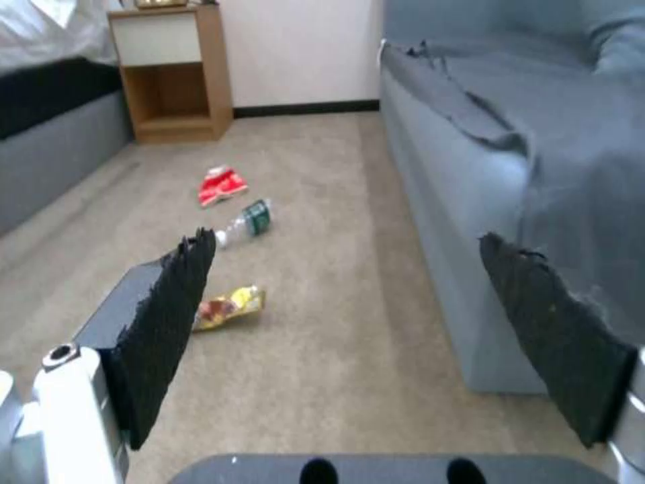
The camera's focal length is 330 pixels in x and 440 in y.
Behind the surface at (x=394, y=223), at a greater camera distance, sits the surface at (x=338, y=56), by seventy-nine centimetres.
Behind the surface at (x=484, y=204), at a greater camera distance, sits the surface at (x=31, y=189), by sixty-eight centimetres.
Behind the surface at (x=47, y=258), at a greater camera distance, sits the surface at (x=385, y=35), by sixty centimetres.
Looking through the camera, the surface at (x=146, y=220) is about one hundred four centimetres away.
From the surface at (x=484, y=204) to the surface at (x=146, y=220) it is ninety-nine centimetres.
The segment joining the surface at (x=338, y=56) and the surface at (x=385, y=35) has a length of thirty-two centimetres.
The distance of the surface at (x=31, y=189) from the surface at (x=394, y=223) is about one hundred nineteen centimetres.
